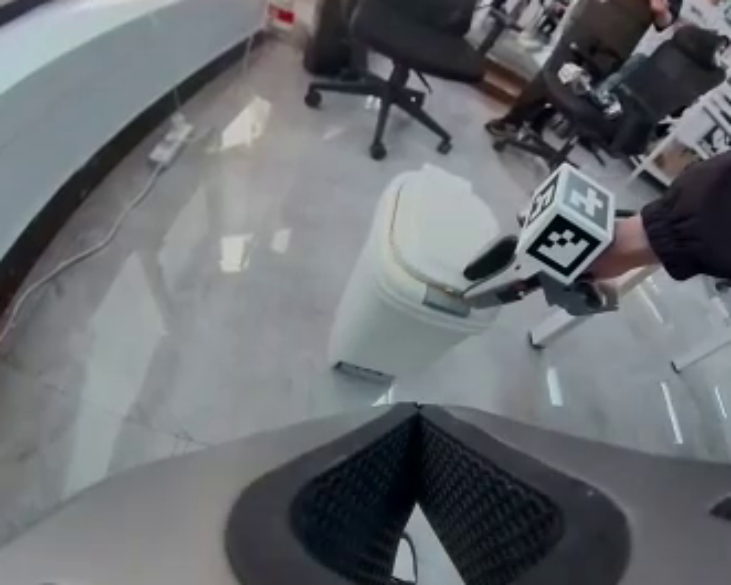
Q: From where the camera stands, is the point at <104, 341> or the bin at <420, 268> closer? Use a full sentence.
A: Between the point at <104, 341> and the bin at <420, 268>, the lens is nearest to the bin at <420, 268>.
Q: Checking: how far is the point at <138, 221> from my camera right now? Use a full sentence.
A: Measured from the camera, the point at <138, 221> is 750 millimetres away.
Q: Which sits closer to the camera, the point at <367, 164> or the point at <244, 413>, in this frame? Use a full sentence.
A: Of the point at <367, 164> and the point at <244, 413>, nearest the camera position is the point at <244, 413>.
